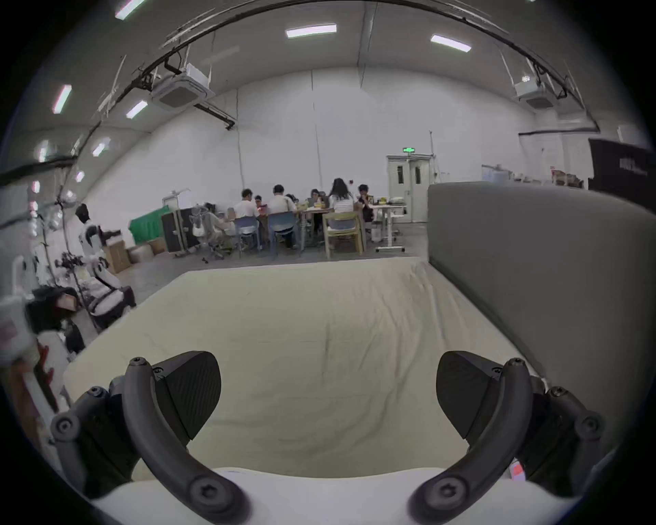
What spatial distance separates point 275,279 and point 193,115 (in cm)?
819.1

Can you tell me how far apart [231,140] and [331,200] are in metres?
5.092

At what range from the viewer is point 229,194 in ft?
19.158

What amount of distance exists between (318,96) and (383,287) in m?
6.534

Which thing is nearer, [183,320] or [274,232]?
[183,320]

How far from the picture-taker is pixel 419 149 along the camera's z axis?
16.671 feet

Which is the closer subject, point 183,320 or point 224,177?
point 183,320

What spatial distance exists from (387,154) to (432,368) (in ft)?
20.332

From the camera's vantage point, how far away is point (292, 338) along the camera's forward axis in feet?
2.135

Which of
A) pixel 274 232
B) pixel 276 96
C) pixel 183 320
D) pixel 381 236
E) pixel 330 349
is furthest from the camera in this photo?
pixel 276 96

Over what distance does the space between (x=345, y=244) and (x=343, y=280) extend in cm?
292.7

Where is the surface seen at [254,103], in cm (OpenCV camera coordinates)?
(-244.9, -527.8, 473.1)

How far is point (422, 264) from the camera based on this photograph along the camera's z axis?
1177 mm

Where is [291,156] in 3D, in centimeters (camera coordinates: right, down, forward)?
(-110.8, -329.7, 537.0)

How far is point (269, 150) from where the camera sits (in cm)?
532.1

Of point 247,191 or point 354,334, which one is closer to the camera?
point 354,334

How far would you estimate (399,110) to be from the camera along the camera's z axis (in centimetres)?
467.2

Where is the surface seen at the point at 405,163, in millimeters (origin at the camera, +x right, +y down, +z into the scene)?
(2445, -3161, 5351)

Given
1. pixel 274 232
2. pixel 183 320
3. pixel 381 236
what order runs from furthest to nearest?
pixel 381 236, pixel 274 232, pixel 183 320

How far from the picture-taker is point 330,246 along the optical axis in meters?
3.467

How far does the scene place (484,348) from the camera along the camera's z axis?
1.473ft

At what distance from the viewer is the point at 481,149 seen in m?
4.780

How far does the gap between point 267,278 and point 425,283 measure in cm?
94.7
